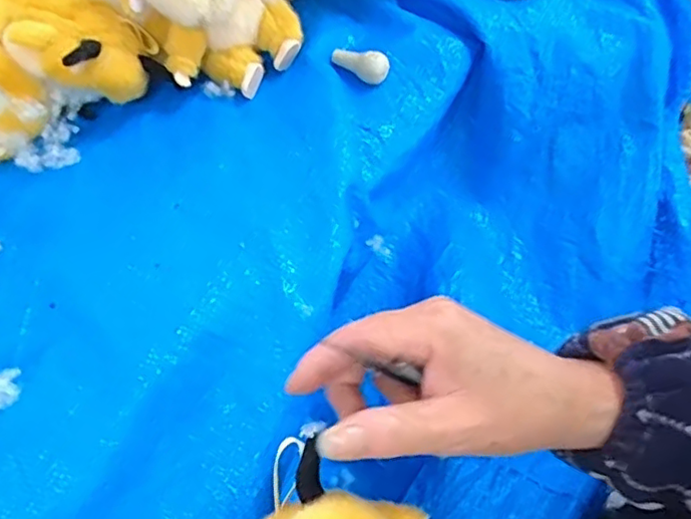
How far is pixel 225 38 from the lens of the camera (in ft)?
1.44

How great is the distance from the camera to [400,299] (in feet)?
1.72

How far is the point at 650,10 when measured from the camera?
517mm

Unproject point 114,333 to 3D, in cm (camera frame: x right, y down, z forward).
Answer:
(-13.6, 4.4, 35.1)

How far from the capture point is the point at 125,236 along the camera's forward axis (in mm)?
394

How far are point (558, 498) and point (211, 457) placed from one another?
207 mm

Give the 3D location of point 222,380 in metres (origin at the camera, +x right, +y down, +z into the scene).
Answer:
(-0.073, 0.072, 0.356)

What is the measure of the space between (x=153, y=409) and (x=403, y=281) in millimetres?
261

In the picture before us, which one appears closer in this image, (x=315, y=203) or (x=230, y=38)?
(x=315, y=203)

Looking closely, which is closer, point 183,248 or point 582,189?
point 183,248

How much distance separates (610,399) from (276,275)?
7.89 inches

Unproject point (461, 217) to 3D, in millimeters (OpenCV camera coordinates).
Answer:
(105, -38, 554)

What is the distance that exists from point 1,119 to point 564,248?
0.45 metres

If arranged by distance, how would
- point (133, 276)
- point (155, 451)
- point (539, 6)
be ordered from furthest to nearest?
point (539, 6) → point (133, 276) → point (155, 451)

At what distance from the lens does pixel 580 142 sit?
529mm

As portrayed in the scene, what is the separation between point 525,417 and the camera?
0.25 metres

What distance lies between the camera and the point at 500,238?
549mm

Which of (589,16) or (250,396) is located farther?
(589,16)

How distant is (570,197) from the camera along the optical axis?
0.54 metres

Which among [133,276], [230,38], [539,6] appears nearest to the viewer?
[133,276]

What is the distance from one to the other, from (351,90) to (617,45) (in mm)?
222

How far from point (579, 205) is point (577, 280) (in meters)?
0.07

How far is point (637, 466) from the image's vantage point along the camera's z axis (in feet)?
0.83
